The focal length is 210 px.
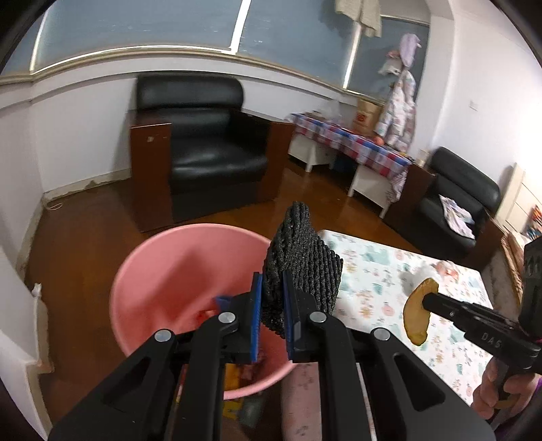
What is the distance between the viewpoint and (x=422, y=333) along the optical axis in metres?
0.148

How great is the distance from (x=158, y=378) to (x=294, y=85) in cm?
218.2

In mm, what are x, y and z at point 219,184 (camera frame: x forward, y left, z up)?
(1017, 266, 195)

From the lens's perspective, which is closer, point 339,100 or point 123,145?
point 123,145

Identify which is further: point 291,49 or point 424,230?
point 291,49

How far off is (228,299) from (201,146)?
977mm

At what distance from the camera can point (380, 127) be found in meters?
1.522

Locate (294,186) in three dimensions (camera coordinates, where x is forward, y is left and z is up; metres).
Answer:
(1.692, -0.186, 0.302)

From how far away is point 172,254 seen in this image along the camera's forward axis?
27.2 centimetres

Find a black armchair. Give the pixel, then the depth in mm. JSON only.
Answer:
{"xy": [203, 149], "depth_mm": 1052}

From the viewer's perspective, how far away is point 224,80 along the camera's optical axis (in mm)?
1233

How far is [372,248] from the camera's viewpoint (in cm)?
36.8

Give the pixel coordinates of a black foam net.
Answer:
[301,257]

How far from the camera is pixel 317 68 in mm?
1735

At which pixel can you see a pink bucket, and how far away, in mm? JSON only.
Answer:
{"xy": [163, 271], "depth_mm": 263}

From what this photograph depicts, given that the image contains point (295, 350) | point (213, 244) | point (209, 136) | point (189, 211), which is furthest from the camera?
point (209, 136)

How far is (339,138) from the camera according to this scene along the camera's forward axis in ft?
5.357

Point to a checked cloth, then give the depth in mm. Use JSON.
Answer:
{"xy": [352, 142], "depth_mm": 1550}

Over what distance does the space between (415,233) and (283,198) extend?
1.029 meters

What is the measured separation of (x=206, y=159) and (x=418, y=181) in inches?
53.98

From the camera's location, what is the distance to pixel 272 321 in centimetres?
12.5
